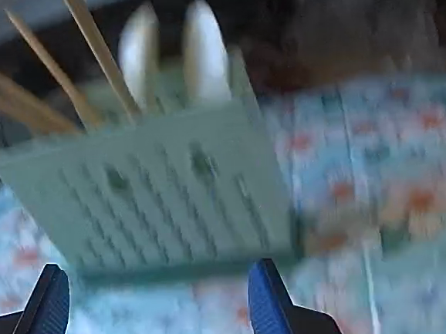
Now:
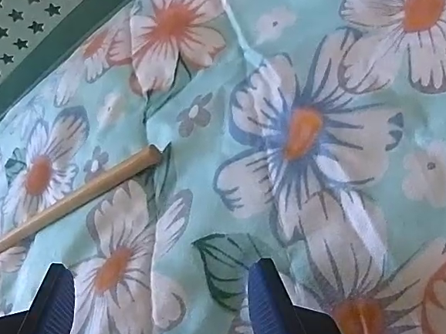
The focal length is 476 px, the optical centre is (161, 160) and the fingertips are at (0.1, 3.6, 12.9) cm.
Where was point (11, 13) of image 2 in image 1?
[175, 232]
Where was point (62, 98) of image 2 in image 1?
out of view
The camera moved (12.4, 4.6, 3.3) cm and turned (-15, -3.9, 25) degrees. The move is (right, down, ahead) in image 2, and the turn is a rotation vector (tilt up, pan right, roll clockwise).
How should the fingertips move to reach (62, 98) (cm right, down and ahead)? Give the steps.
Same point in image 1: out of view, so can't triangulate
Estimated depth ≈ 23.6 cm
Right of the camera ≈ -5.1 cm
Down from the camera ≈ -3.1 cm
Offset = (right, down, depth) - fingertips = (-5.1, -3.1, 23.6) - (0.1, 3.6, 12.9) = (-5.2, -6.7, 10.7) cm
Would the fingertips close on that exact spot? no
